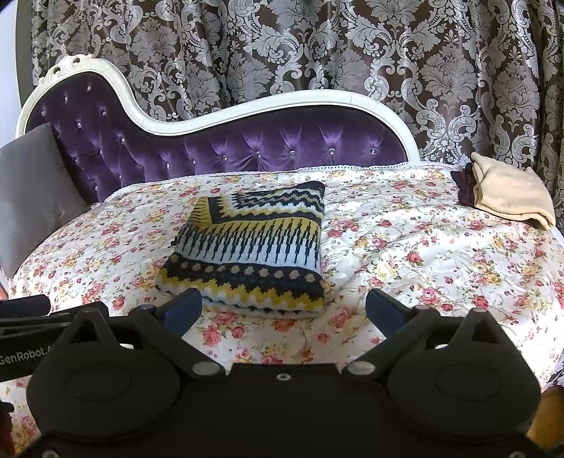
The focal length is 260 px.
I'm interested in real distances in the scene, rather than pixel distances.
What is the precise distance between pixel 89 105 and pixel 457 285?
3.283ft

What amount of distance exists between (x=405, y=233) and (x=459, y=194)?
0.657 ft

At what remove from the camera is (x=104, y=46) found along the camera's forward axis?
0.543 m

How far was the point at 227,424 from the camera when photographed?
0.040 meters

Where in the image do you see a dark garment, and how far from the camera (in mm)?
(465, 188), 438 mm

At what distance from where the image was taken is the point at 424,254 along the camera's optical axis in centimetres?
31.9

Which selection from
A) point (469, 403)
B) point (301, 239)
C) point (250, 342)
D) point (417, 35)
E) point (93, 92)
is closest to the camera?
point (469, 403)

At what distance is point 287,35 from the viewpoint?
0.467 m

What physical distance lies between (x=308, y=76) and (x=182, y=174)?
1.406 ft

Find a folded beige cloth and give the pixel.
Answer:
[508, 192]

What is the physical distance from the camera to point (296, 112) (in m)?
0.574

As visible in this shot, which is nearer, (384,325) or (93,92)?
(384,325)

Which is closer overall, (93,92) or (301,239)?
(301,239)

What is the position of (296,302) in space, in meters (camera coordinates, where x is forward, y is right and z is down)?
(0.252, 0.011, 0.071)

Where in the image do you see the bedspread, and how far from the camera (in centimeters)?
(441, 254), 31.2 centimeters

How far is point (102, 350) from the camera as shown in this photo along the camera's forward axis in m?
0.053

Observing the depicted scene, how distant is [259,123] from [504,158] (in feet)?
2.053

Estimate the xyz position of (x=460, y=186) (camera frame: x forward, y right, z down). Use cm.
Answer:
(46.1, 37.2, -9.3)

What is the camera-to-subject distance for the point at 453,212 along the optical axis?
386mm

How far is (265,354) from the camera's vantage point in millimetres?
242
